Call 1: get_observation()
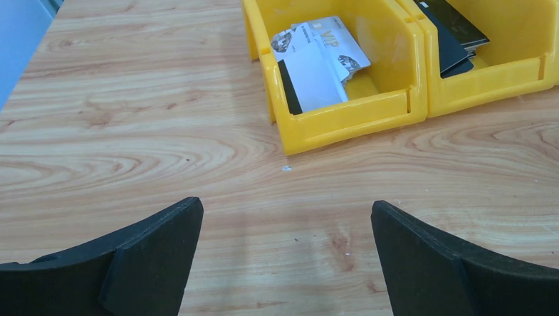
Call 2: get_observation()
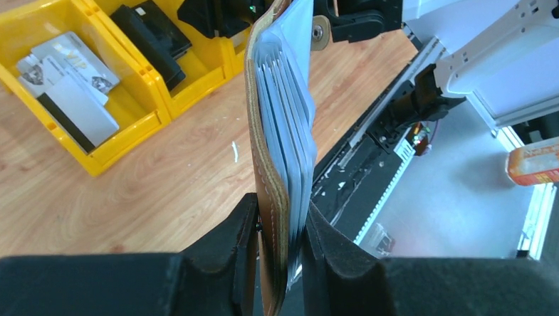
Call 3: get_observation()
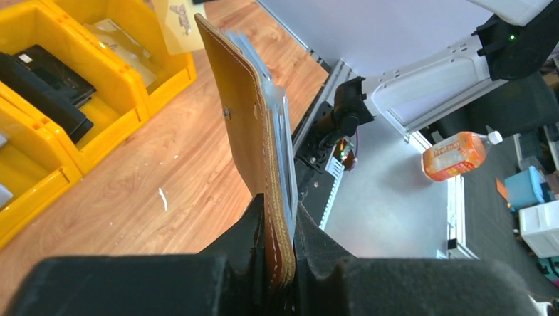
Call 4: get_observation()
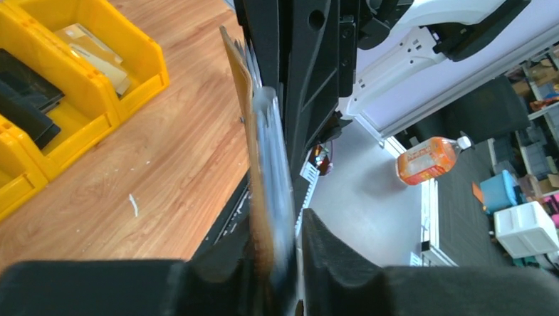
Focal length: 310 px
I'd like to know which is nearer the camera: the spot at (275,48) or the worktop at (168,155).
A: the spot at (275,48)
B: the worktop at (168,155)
A
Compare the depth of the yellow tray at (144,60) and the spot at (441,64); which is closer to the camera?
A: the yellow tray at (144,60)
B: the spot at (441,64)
A
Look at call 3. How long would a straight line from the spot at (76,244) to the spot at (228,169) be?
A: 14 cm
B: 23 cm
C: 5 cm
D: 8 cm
B
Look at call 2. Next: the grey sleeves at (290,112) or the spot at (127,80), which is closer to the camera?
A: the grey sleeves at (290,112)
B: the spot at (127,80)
A
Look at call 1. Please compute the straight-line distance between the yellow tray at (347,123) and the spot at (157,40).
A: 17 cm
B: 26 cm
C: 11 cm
B
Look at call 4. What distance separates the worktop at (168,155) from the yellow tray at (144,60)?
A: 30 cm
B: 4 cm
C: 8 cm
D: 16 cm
D
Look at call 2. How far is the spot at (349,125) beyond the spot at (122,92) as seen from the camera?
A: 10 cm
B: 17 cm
B
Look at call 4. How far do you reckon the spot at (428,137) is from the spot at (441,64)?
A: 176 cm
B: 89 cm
A
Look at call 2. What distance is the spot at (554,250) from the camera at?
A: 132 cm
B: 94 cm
B
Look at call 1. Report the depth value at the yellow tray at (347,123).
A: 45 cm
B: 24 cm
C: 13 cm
B
